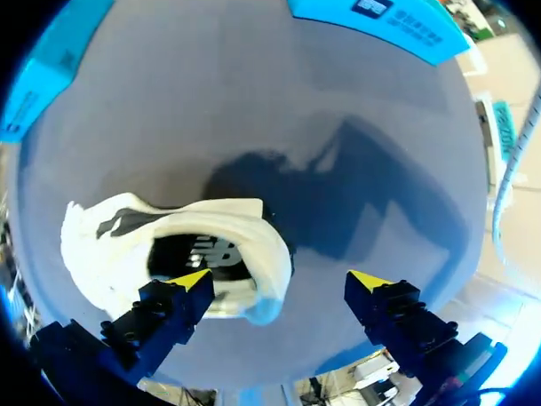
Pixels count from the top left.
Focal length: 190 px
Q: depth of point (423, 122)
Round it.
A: about 9 in
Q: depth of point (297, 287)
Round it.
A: about 9 in
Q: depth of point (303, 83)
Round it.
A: about 7 in
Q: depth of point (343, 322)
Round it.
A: about 9 in
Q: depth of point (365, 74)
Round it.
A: about 8 in
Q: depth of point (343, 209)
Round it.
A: about 8 in
